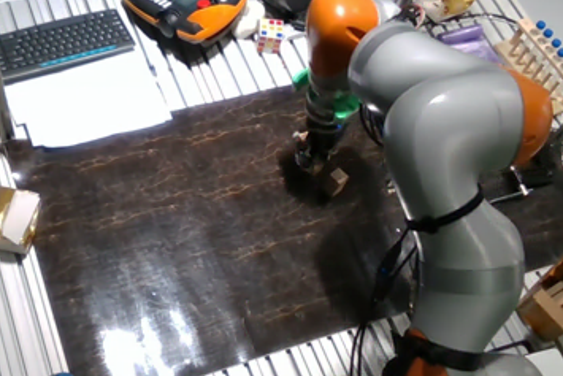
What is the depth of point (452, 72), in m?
0.995
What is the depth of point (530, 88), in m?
0.914
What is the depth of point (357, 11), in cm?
119.2
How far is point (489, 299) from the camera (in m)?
0.935
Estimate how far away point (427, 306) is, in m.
0.980
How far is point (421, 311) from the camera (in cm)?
99.1
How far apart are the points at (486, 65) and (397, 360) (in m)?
0.422
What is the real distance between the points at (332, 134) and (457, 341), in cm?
61.2
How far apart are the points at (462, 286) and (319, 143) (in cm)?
61.5
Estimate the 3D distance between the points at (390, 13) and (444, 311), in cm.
55.8
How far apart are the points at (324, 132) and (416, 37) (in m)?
0.406
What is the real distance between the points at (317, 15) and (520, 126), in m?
0.449
